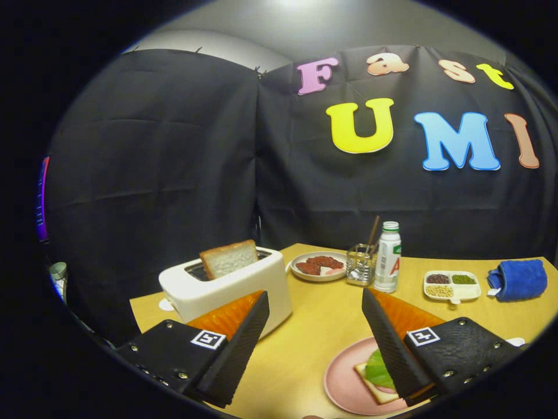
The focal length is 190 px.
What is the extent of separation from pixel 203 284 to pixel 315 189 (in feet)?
2.403

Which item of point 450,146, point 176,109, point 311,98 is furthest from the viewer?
point 311,98

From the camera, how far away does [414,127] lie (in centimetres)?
55.6

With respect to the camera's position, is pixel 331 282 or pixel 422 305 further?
pixel 331 282

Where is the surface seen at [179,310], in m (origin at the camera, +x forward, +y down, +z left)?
(0.202, 0.153, 0.149)

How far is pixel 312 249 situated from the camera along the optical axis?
0.831 m

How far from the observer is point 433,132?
0.506 meters

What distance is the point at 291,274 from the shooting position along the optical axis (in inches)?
22.22

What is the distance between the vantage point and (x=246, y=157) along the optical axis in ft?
3.448

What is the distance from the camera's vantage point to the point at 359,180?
738 millimetres

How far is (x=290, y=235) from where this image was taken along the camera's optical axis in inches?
39.38

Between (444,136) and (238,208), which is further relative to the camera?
(238,208)

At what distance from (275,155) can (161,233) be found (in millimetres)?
726

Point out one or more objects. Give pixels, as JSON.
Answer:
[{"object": "round plate", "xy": [344, 390]}]

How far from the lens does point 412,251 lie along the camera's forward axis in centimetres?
60.8

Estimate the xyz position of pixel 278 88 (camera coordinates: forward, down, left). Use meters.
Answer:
(0.964, -0.861, 0.050)

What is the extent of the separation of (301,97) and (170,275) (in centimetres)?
107.5

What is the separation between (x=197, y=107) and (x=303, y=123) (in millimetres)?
585
